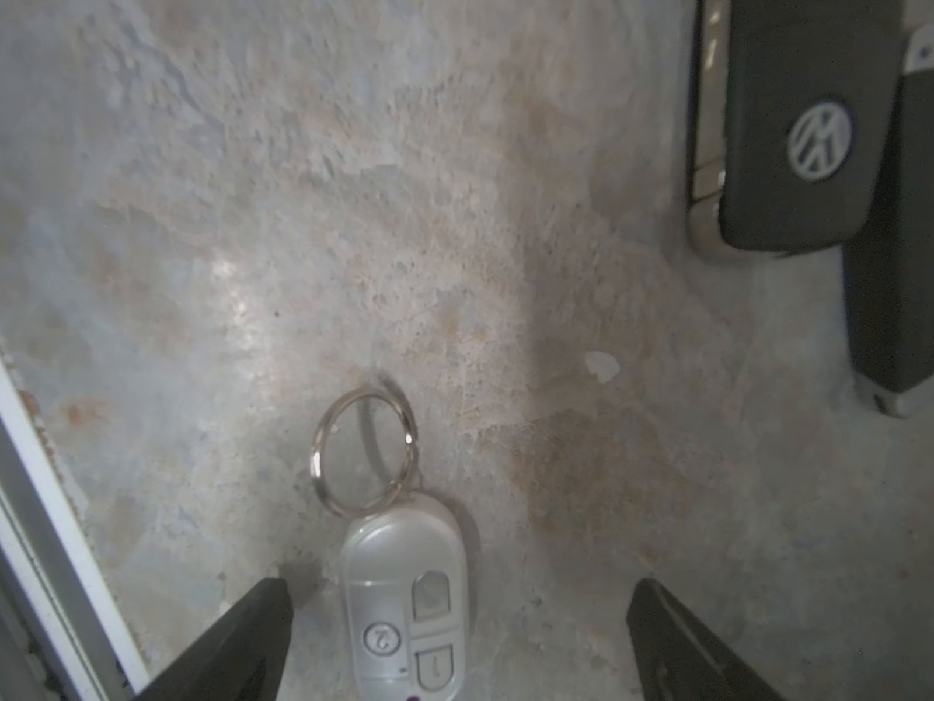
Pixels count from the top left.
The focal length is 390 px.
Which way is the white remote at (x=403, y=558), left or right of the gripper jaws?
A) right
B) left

B) left

